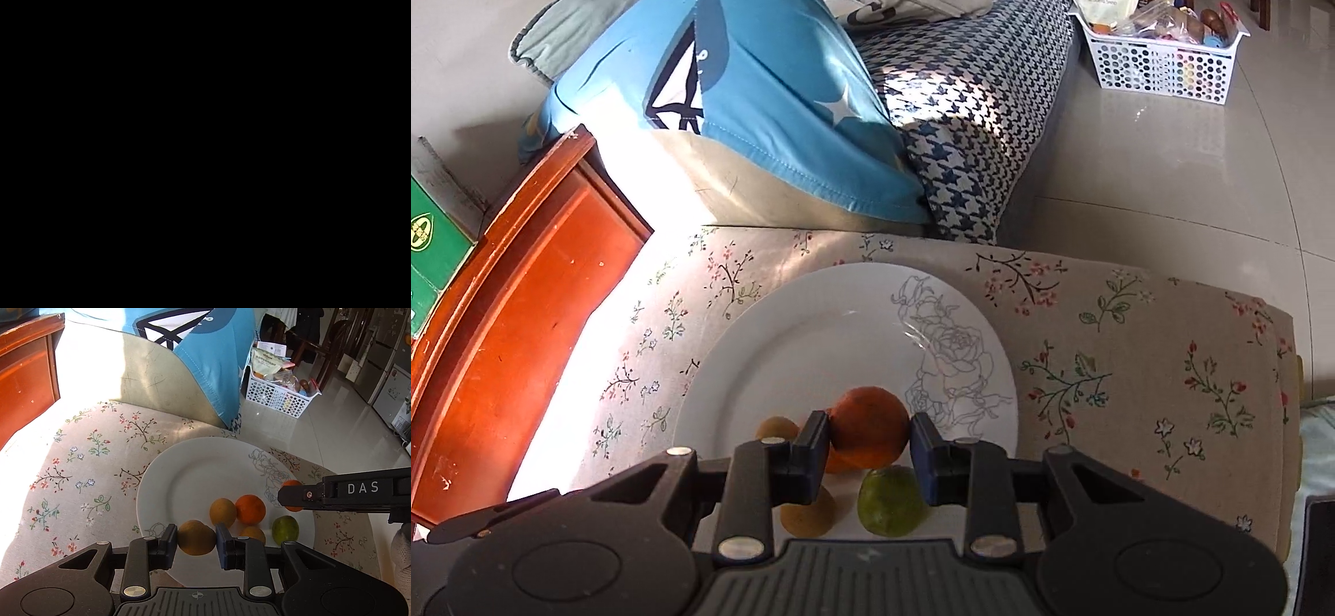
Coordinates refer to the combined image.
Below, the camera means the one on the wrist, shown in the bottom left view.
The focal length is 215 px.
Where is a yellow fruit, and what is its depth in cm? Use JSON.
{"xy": [222, 511], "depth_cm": 20.3}
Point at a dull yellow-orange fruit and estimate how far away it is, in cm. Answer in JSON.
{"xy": [196, 538], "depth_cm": 13.4}
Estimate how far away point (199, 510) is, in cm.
22.5
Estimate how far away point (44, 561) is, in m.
0.16
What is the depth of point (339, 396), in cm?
182.8
